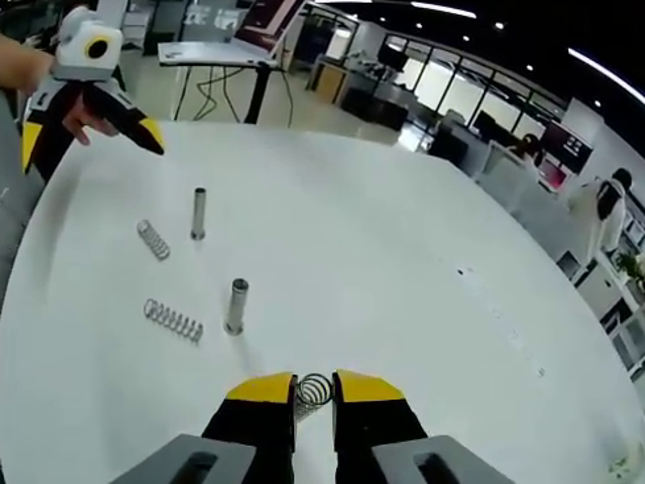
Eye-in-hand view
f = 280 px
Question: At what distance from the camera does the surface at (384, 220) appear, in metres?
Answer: 0.45 m

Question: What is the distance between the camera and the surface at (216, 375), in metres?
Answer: 0.18 m

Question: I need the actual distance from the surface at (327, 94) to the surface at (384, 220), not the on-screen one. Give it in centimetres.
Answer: 492 cm

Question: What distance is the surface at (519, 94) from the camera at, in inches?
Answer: 146 in

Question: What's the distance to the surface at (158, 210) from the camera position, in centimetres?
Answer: 29 cm

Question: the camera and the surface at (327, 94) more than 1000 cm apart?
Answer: no

